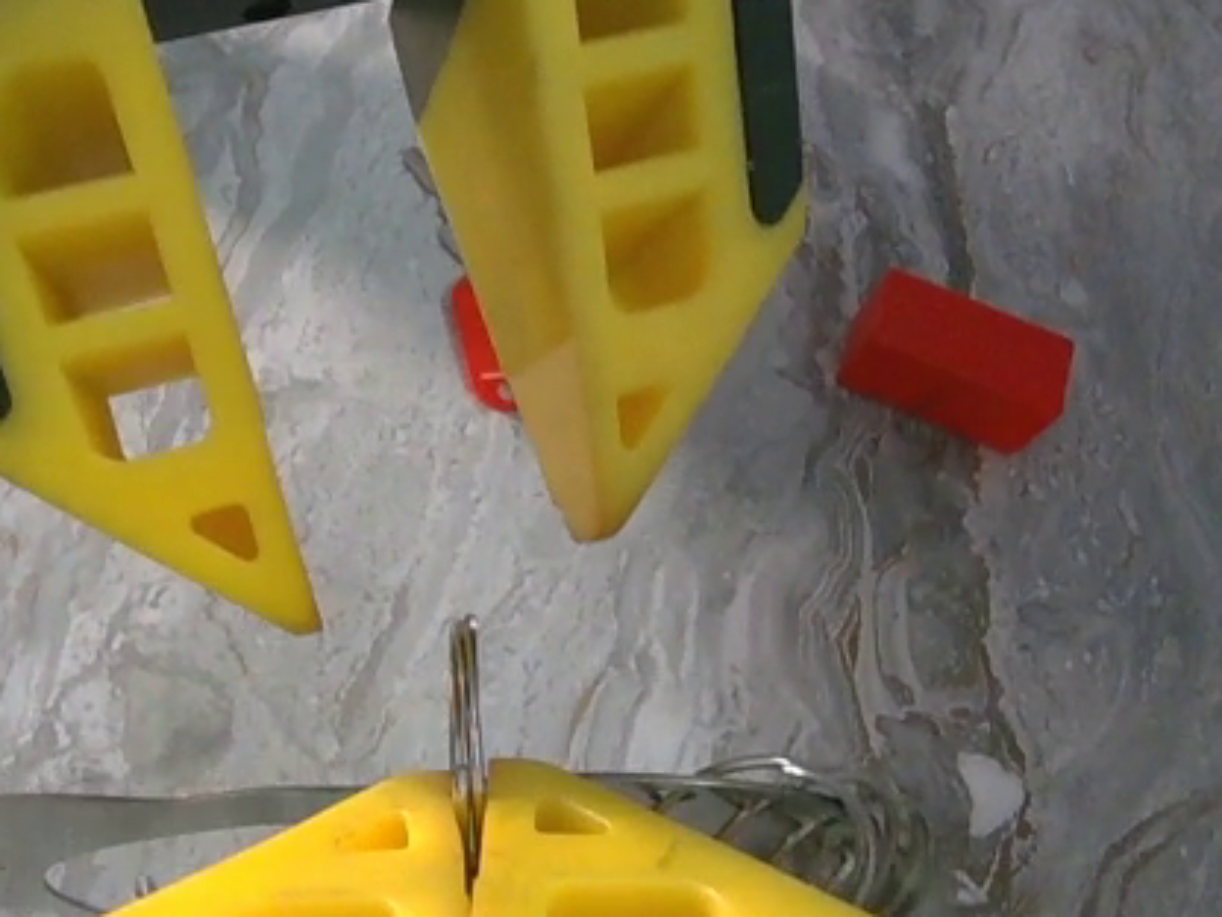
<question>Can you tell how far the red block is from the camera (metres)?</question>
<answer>Depth: 0.341 m.</answer>
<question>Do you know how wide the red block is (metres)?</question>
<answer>Looks like 0.039 m.</answer>
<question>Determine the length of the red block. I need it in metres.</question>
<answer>0.064 m or so.</answer>
